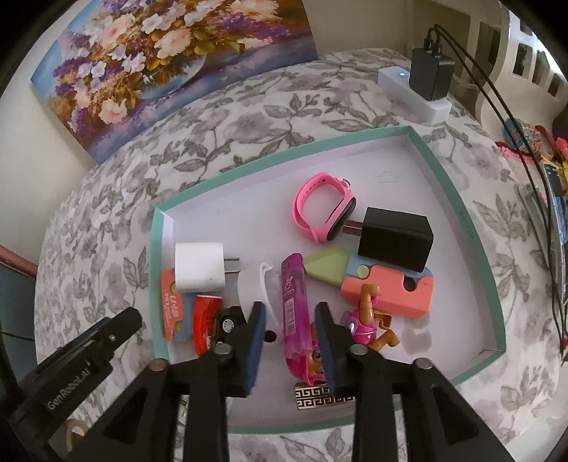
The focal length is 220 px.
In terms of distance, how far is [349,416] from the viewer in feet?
0.397

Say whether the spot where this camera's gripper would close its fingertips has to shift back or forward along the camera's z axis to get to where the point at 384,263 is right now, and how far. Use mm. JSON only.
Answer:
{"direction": "forward", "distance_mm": 21}

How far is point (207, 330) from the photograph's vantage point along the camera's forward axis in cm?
15.9

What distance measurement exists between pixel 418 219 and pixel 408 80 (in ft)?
0.764

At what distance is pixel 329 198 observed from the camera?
19.7 centimetres

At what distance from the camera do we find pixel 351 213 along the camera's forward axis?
18.7cm

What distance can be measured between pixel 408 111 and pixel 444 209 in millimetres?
155

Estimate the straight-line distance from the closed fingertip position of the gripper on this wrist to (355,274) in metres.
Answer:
0.056

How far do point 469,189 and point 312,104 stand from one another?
0.225 metres

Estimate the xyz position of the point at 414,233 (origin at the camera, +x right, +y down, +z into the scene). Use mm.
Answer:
(83, -11, 126)

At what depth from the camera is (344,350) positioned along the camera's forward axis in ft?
0.258

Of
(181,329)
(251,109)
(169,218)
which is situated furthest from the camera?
(251,109)

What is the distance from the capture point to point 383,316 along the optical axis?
0.142 meters

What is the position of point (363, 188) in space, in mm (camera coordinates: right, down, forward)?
(71, -58, 192)

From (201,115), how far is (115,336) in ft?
1.150

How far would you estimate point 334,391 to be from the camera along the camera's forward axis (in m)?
0.065

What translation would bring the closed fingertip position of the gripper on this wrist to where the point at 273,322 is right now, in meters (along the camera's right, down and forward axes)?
(-0.010, 0.009, 0.003)

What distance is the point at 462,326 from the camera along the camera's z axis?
5.26 inches

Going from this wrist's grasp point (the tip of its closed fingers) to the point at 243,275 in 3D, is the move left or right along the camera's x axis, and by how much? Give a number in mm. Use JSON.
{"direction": "left", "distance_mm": 31}

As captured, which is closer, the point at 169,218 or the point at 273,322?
the point at 273,322

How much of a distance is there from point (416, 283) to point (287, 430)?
143 mm

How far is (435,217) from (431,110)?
15.0 cm

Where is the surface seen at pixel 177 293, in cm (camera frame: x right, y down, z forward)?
(-10.1, 4.0, 18.0)

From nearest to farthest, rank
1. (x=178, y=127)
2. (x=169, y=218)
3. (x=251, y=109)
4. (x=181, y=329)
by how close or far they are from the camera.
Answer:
(x=181, y=329) < (x=169, y=218) < (x=251, y=109) < (x=178, y=127)

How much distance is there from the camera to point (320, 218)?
0.632 ft
